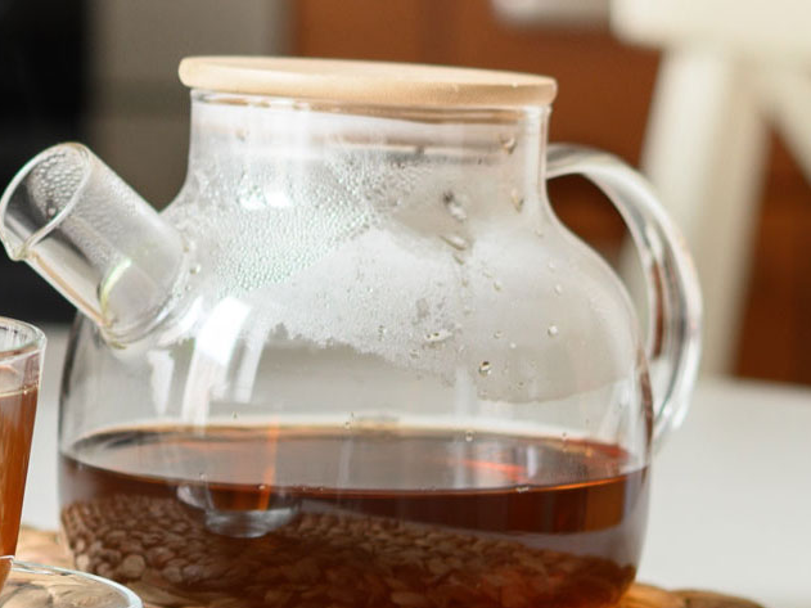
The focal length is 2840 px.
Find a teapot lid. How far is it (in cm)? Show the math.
Position in the image: (365, 81)
Edges: (176, 71), (554, 90)
Size in the image = √((554 - 176)² + (90 - 71)²) = 378 px
True size ≈ 8.8 cm
Distance from the camera = focal length · true size / size in the image = 2840 · 8.8 / 378 = 66.1 cm
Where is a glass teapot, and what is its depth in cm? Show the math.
Position in the image: (361, 355)
Edges: (8, 250), (676, 423)
Size in the image = √((676 - 8)² + (423 - 250)²) = 690 px
True size ≈ 16.4 cm
Distance from the camera = focal length · true size / size in the image = 2840 · 16.4 / 690 = 67.5 cm
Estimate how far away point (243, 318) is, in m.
0.670
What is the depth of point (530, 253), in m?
0.686
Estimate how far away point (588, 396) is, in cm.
68.0
